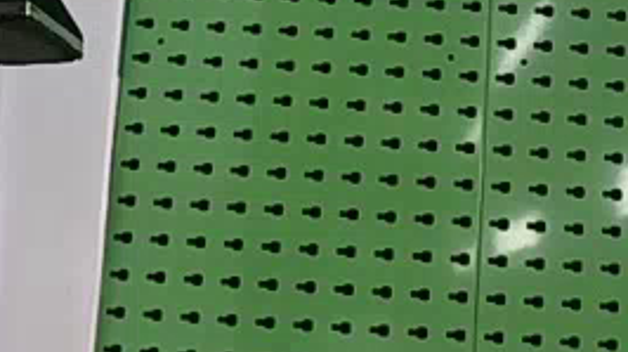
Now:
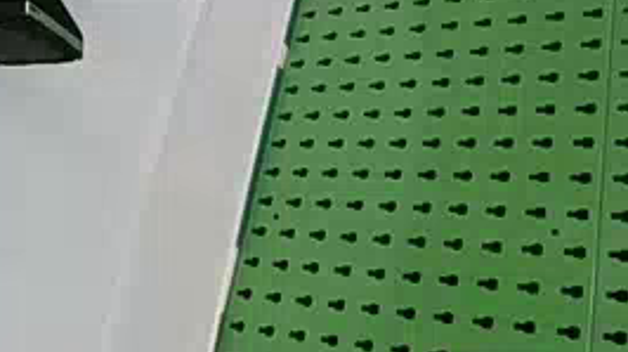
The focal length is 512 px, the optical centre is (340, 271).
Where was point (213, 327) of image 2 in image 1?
[104, 164]
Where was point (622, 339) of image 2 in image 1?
[505, 152]
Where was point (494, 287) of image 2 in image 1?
[397, 112]
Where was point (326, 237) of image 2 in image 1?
[224, 63]
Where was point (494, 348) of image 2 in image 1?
[402, 166]
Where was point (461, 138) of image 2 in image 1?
out of view
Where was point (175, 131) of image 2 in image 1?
out of view
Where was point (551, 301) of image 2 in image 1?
[449, 121]
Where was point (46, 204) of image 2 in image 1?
out of view
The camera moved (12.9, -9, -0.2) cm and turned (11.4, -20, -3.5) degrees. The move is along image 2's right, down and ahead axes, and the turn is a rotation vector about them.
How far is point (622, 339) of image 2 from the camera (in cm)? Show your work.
In image 1: (505, 152)
Lens distortion: small
Without the rotation = (505, 152) rotated by (-11.4, 20, 3.5) degrees = (735, 262)
Disparity in x = 735 − 622 = 113 px
Pixels from centre = 735 − 340 = 395 px
Depth = (focal length × move right − pixels from centre × move ahead) / disparity = (512 × 12.9 − 395 × (-0.2)) / 113 = (6604.8 − (-79)) / 113 = 6683.8 / 113 = 59.1 cm
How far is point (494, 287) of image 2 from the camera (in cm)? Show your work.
In image 1: (397, 112)
Lens distortion: small
Without the rotation = (397, 112) rotated by (-11.4, 20, 3.5) degrees = (595, 218)
Disparity in x = 595 − 494 = 101 px
Pixels from centre = 595 − 340 = 255 px
Depth = (focal length × move right − pixels from centre × move ahead) / disparity = (512 × 12.9 − 255 × (-0.2)) / 101 = (6604.8 − (-51)) / 101 = 6655.8 / 101 = 65.9 cm
